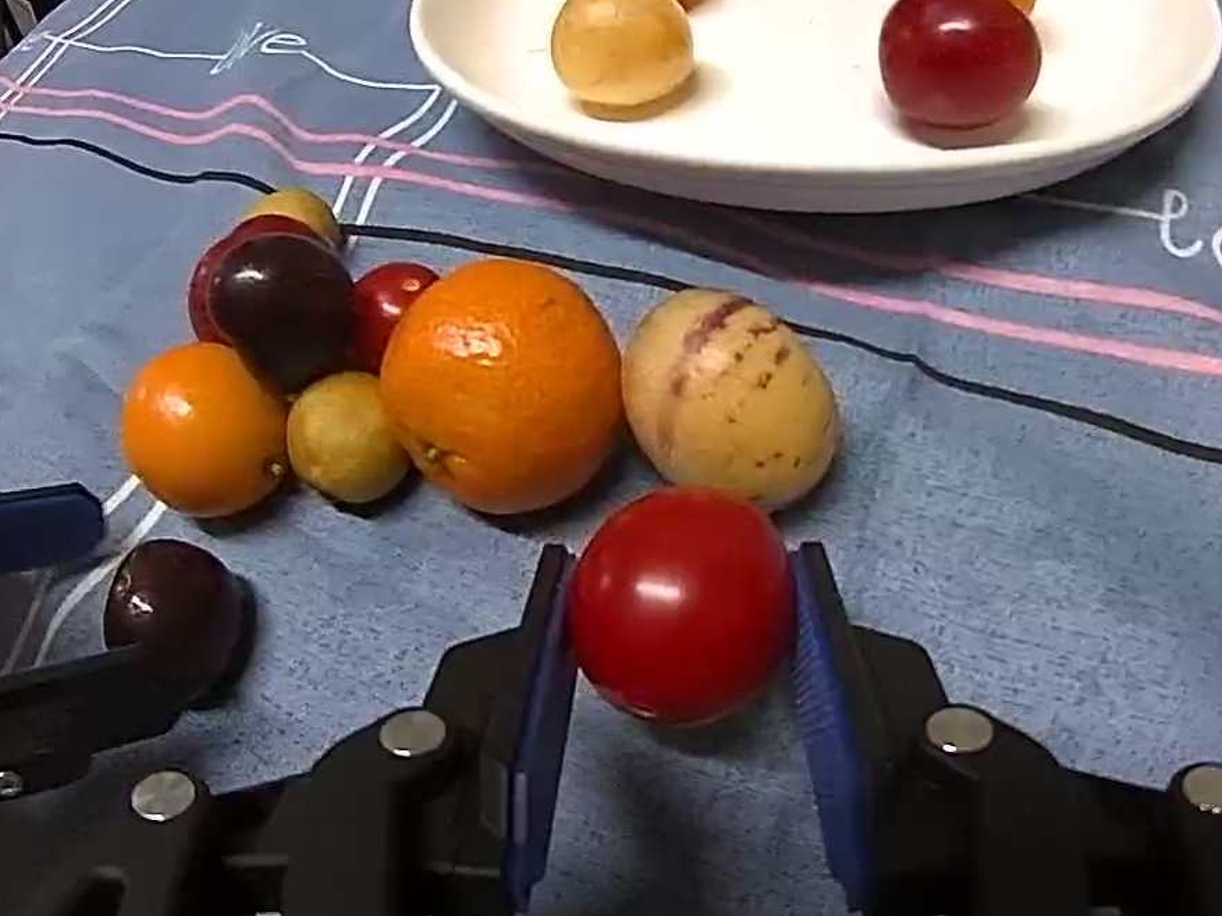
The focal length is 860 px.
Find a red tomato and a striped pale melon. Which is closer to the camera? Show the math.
Red tomato: pixel (681, 609), depth: about 10.3 cm
Striped pale melon: pixel (727, 400), depth: about 13.3 cm
Comparison: 10.3 < 13.3
Closer: red tomato
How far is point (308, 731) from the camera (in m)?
0.135
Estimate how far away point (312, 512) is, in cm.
16.8
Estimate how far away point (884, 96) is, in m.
0.230
